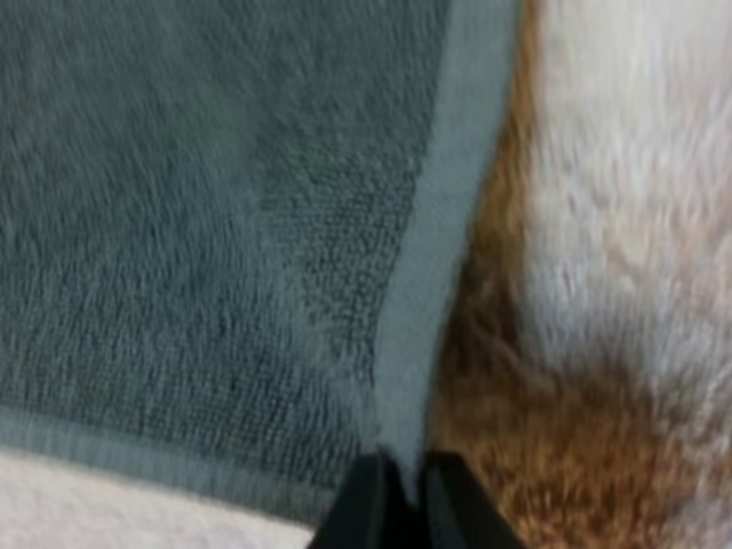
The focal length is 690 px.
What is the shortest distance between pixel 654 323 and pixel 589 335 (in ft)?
0.041

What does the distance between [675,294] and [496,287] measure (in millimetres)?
34

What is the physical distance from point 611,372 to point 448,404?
3.5cm

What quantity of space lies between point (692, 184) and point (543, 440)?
59 millimetres

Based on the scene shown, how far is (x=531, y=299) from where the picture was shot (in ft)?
0.477

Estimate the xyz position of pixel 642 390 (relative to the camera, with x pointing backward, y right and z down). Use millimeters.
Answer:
(-139, 53, 21)

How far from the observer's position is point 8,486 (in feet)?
0.718

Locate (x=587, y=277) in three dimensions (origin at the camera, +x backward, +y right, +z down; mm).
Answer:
(-141, 43, -2)

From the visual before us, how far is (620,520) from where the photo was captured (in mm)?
143

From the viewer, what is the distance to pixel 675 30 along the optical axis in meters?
0.129

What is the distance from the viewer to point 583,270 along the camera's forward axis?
141 millimetres

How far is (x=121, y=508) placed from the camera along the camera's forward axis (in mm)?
200

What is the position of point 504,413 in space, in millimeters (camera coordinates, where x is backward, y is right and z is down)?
(-150, 28, 28)

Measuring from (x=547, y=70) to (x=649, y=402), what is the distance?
69 millimetres

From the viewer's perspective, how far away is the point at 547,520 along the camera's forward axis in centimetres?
14.9

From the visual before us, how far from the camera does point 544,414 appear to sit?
0.147 metres

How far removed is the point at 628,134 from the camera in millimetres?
135
